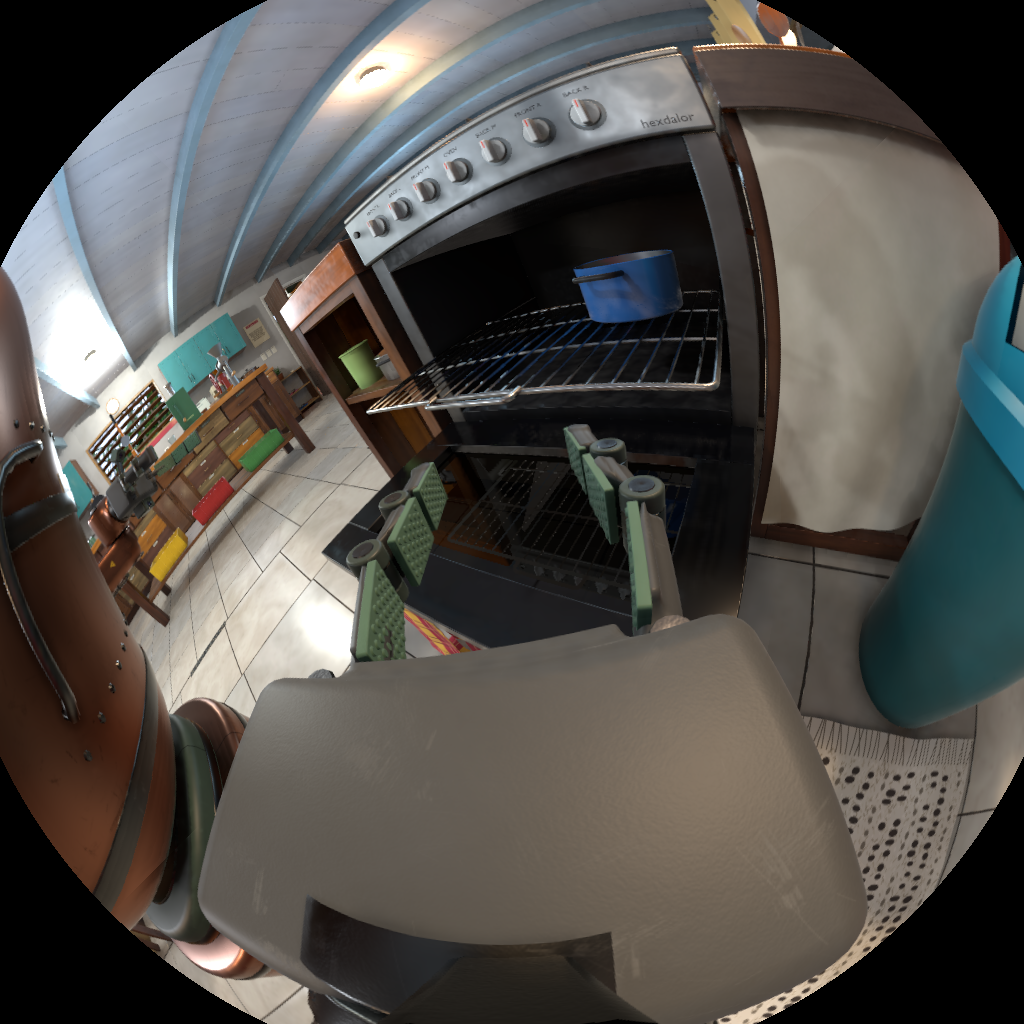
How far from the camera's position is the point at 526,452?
668 mm

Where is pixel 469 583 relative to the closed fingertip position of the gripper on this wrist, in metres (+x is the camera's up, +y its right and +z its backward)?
(-0.111, -0.052, -0.276)

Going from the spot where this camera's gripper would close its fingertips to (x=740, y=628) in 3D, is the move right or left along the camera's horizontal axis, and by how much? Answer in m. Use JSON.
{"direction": "right", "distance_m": 0.037}

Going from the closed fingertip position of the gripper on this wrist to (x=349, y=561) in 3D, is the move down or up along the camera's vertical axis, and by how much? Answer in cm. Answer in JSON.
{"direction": "down", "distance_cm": 3.4}

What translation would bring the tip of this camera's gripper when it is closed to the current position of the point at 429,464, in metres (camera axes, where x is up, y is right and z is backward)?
(0.009, -0.040, -0.011)

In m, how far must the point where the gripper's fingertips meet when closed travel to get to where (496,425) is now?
0.635

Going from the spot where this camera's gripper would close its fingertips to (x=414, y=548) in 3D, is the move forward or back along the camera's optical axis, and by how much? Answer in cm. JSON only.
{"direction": "back", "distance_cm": 3.3}

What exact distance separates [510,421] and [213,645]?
173.6 centimetres

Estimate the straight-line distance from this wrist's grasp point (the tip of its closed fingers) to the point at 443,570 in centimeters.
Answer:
34.1

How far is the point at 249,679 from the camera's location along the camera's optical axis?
896 mm

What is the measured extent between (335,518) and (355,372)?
2.365 feet

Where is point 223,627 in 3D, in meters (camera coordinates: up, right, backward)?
(-0.573, -1.431, -1.203)

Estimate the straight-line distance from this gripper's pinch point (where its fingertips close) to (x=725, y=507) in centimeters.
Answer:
35.1

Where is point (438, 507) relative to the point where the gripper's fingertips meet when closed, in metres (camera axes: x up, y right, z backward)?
(-0.014, -0.034, -0.008)

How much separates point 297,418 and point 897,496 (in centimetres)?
540.9

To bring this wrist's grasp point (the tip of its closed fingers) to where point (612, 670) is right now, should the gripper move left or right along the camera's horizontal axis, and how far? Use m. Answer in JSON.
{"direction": "right", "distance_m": 0.018}

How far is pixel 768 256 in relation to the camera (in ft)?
0.911

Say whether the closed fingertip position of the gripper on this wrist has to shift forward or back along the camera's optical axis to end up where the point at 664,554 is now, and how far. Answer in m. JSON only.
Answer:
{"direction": "back", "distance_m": 0.081}

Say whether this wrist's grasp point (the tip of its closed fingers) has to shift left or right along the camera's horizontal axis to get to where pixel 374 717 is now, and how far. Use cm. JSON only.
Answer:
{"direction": "left", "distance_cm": 1.6}

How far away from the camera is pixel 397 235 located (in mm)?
503
